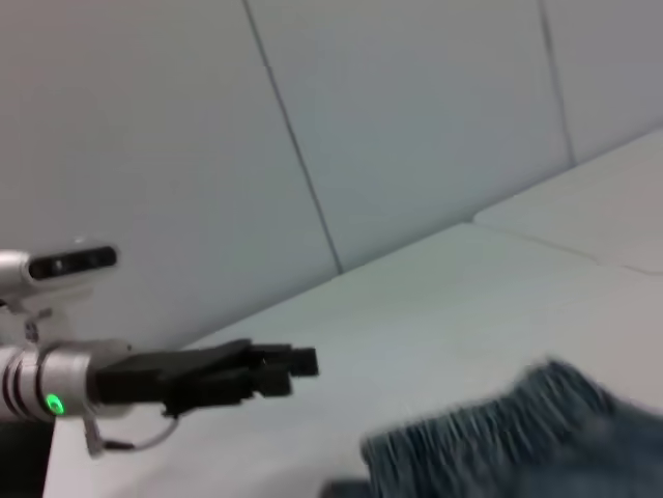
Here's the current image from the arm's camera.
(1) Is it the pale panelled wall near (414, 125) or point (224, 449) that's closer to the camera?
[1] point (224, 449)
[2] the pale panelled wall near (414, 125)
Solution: 1
